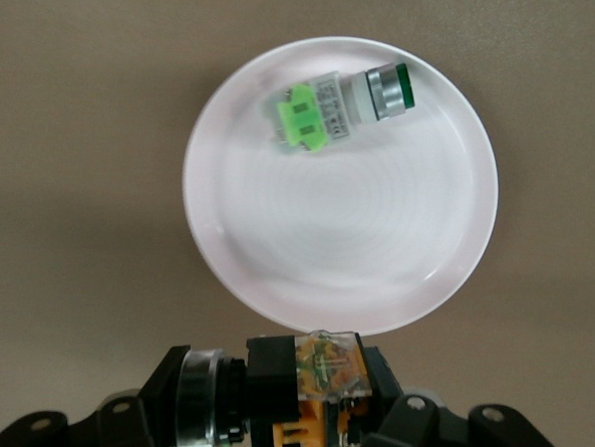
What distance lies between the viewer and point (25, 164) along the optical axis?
286mm

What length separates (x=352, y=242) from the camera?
0.843ft

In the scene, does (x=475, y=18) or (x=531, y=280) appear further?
(x=531, y=280)

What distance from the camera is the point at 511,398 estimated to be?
281 millimetres

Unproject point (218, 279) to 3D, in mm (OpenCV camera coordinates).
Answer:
(-59, 42, 292)

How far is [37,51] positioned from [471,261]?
30.7 cm

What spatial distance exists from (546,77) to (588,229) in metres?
0.094

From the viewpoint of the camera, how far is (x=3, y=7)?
0.245m

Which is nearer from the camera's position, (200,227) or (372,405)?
(372,405)

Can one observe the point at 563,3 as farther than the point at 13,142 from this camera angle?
No

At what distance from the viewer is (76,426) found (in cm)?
11.1

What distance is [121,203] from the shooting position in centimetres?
28.3

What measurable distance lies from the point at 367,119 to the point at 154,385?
0.513ft

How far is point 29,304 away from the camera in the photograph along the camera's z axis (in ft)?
1.115

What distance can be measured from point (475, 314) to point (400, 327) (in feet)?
0.166

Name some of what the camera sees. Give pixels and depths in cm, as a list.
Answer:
- orange switch (314,393): 12.0 cm

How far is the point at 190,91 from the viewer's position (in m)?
0.243

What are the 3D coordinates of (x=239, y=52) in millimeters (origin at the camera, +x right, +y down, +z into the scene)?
(-34, -101, 228)
